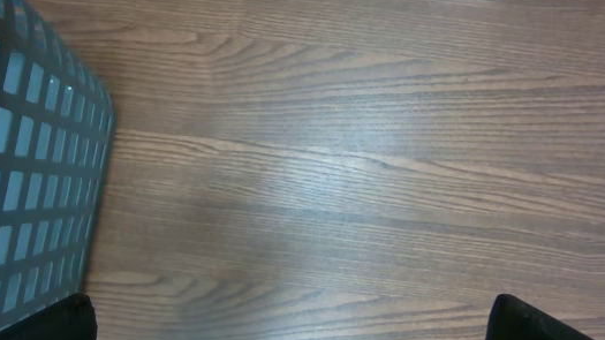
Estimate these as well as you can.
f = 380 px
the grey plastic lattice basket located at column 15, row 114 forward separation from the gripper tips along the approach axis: 15.4 centimetres
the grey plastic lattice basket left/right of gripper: left
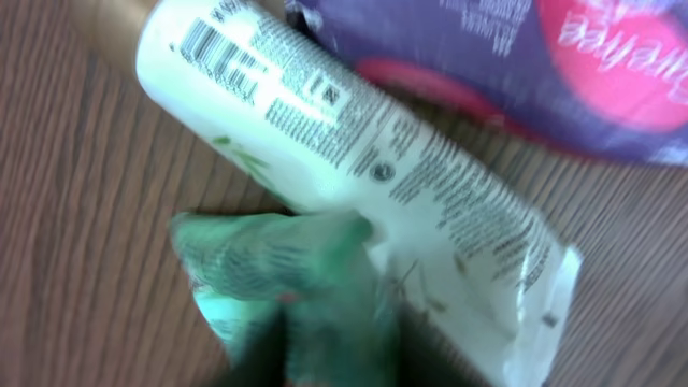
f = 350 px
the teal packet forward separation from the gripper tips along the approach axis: 1.2 centimetres
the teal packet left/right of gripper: left
